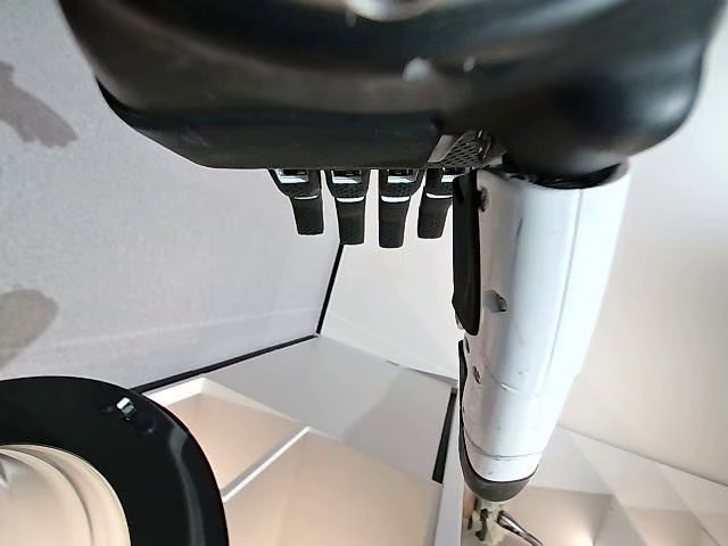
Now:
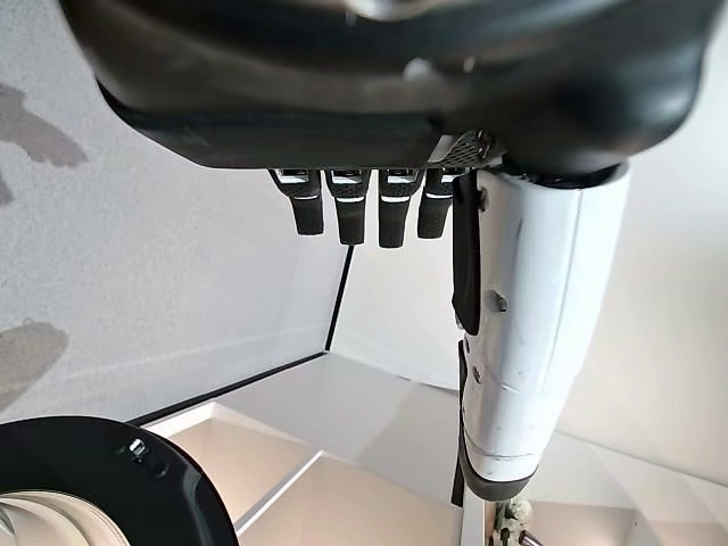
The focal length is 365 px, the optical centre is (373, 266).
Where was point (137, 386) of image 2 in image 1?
[126, 358]
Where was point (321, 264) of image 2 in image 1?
[314, 247]
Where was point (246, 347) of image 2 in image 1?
[237, 326]
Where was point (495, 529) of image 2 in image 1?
[475, 510]
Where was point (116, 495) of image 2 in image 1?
[103, 450]
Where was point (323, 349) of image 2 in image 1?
[314, 332]
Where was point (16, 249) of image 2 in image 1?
[6, 214]
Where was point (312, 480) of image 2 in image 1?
[298, 455]
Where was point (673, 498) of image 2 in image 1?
[648, 485]
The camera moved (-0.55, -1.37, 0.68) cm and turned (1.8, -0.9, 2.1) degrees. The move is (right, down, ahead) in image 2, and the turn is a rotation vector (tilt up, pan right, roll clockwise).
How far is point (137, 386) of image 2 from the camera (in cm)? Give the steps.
Same point in image 1: (126, 358)
Lens distortion: small
With the camera's turn undone = (126, 358) rotated by (-1.8, 0.9, -2.1) degrees = (136, 378)
Parallax in y = 378 - 386 = -8 px, too small to triangulate
Depth by eye ~ 77.6 cm
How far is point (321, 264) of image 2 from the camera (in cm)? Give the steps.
Same point in image 1: (314, 247)
Lens distortion: small
With the camera's turn undone = (314, 247) rotated by (-1.8, 0.9, -2.1) degrees = (319, 261)
Parallax in y = 261 - 264 = -3 px, too small to triangulate
Depth by eye ~ 147.2 cm
